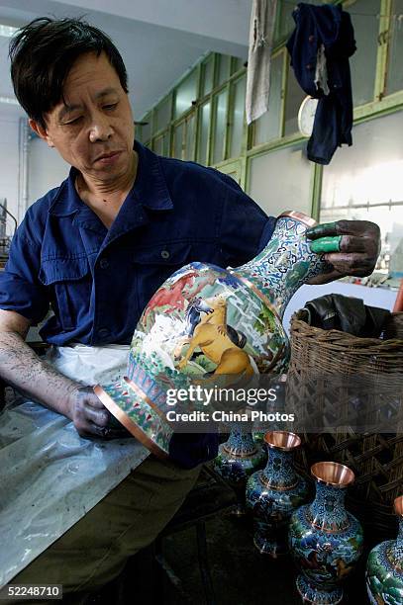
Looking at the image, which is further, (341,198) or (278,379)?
(341,198)

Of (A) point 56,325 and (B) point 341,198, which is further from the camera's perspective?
(B) point 341,198

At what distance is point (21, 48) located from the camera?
780mm

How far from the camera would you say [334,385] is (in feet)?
4.08

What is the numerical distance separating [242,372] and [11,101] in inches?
339

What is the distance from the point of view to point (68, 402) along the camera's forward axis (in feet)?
2.43

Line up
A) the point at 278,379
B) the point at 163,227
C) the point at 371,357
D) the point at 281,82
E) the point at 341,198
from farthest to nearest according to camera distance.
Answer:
the point at 281,82 > the point at 341,198 > the point at 371,357 > the point at 163,227 > the point at 278,379

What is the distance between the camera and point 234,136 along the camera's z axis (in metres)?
4.63

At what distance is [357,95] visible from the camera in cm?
278

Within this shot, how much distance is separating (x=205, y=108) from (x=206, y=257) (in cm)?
509

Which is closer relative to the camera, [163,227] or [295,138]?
[163,227]

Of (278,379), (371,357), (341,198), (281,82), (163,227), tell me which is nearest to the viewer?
(278,379)

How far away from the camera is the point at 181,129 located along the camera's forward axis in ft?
20.7

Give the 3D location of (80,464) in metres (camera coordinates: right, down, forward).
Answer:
(-0.21, 0.28, 0.75)

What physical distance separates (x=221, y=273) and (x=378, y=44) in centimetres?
260

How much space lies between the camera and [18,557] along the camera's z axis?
2.10 ft

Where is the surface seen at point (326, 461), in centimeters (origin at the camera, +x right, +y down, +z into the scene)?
(38, 48, 133)

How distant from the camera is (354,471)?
50.1 inches

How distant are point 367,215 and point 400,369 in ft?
6.15

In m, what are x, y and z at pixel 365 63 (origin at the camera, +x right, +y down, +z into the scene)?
(1.01, -1.48, 2.70)

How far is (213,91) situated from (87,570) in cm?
532

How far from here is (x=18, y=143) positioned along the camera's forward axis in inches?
346

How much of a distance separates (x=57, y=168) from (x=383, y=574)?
9.43 metres
